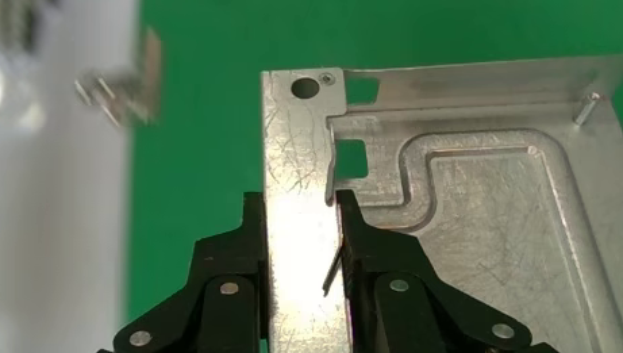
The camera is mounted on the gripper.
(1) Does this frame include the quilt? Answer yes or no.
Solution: no
(2) How far into the scene is pixel column 527, row 169, counting from the camera?
Solution: approximately 20.0 cm
(3) Tell me which of pixel column 506, row 286 and pixel column 80, row 280 sits nearer to the lens.
Solution: pixel column 506, row 286
(4) Distance from pixel column 119, row 15 to the bracket at column 483, row 219? (Use "absent" if it's out of view.)
Solution: approximately 54.0 cm
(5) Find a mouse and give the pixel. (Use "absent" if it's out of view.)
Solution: absent
